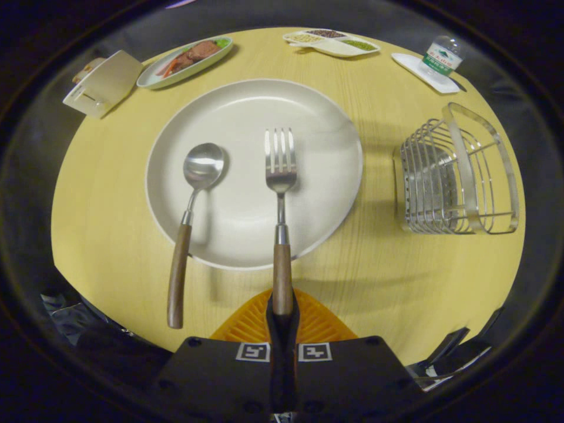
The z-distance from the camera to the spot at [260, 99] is 7.4 in.
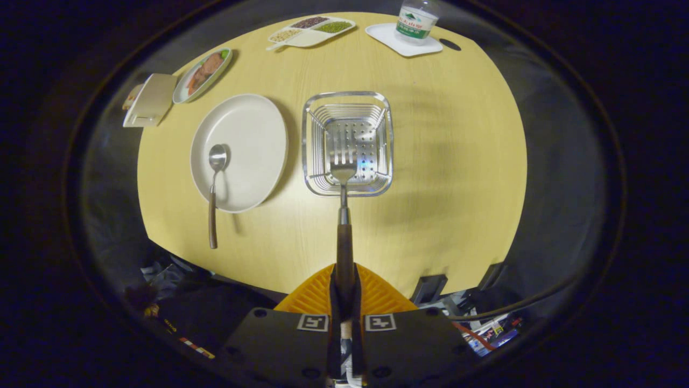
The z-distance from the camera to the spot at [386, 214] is 10.2 in.
